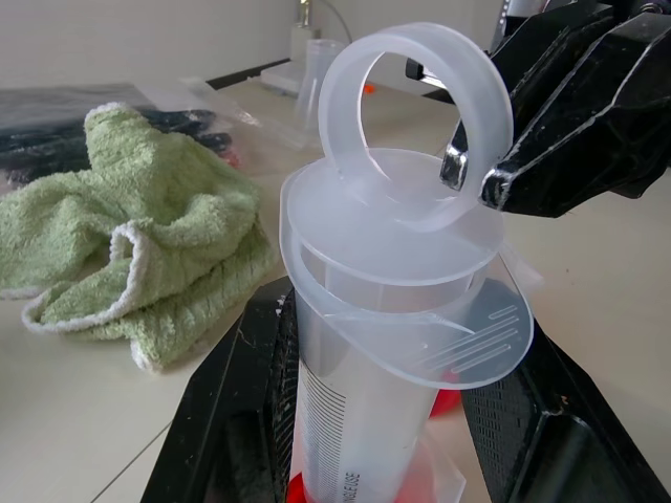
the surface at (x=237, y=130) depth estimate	48 cm
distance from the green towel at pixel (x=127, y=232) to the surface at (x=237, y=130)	24 cm
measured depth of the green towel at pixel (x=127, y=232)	27 cm
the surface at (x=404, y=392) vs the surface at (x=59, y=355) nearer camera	the surface at (x=404, y=392)
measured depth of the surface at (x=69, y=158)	38 cm
